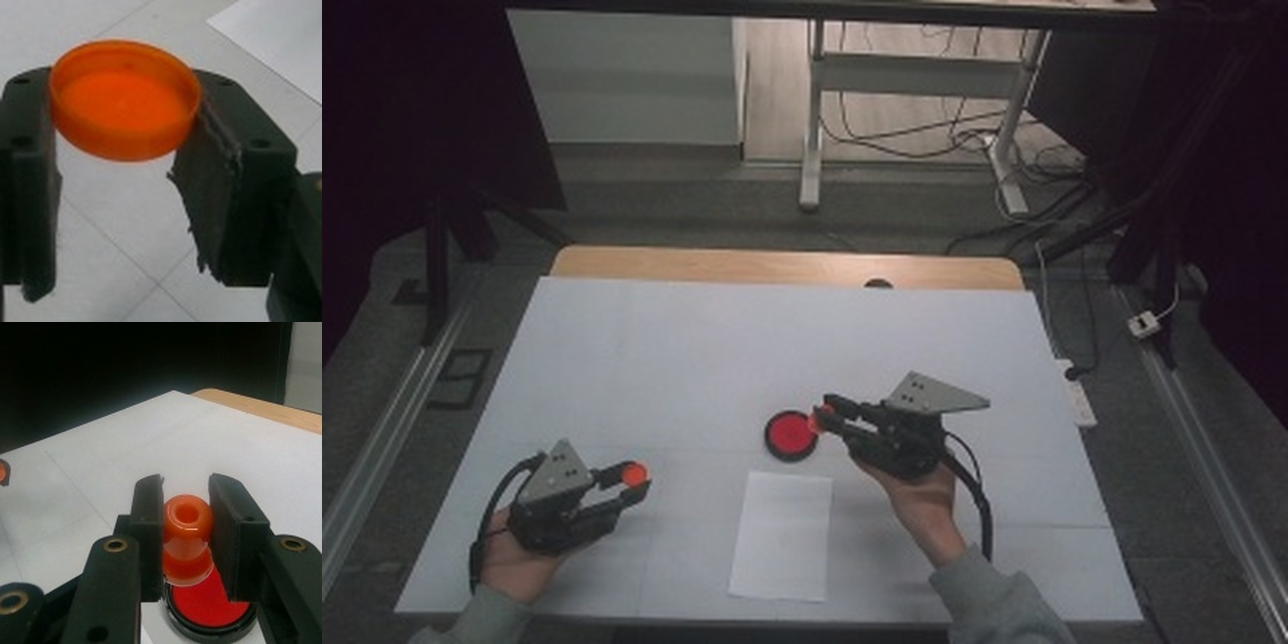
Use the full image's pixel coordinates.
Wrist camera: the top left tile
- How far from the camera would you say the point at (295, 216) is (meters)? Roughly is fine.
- 0.08 meters
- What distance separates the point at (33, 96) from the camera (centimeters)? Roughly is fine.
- 10 centimeters
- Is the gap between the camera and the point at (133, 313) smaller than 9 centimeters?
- no
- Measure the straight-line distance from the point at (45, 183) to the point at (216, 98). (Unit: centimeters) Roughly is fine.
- 4 centimeters
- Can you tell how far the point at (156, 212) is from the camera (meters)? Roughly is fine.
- 0.17 meters
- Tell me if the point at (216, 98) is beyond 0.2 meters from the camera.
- no
